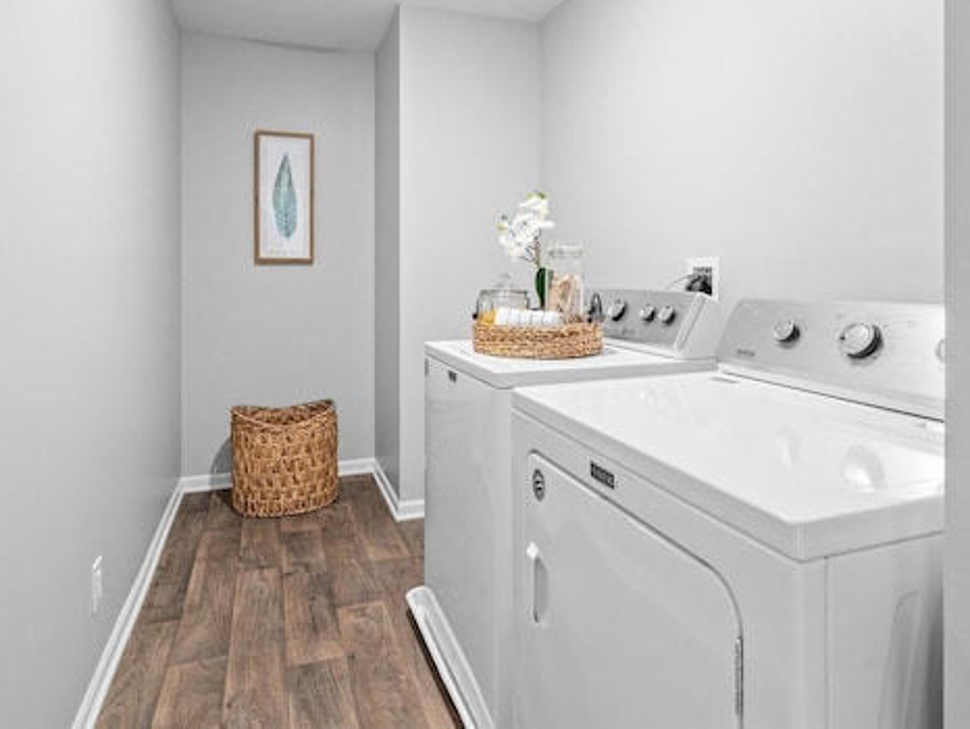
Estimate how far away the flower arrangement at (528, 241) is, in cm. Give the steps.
Opposite edges: (546, 194), (537, 303)
True span ≈ 30.2 cm
Span in the image = √((546 − 537)² + (303 − 194)²) = 109 px
Focal length ≈ 650 px
Distance from the camera = focal length × true span / span in the image = 650 × 30.2 / 109 = 180.1 cm
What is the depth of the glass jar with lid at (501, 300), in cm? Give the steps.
Opposite edges: (476, 299), (531, 299)
True span ≈ 16.5 cm
Span in the image = 531 − 476 = 55 px
Distance from the camera = focal length × true span / span in the image = 650 × 16.5 / 55 = 195.0 cm
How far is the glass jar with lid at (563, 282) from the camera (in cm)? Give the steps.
Opposite edges: (566, 244), (566, 320)
True span ≈ 21.7 cm
Span in the image = 320 − 244 = 76 px
Distance from the camera = focal length × true span / span in the image = 650 × 21.7 / 76 = 185.6 cm
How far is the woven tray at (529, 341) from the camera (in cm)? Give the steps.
Opposite edges: (472, 341), (603, 341)
True span ≈ 32.3 cm
Span in the image = 603 − 472 = 131 px
Distance from the camera = focal length × true span / span in the image = 650 × 32.3 / 131 = 160.3 cm
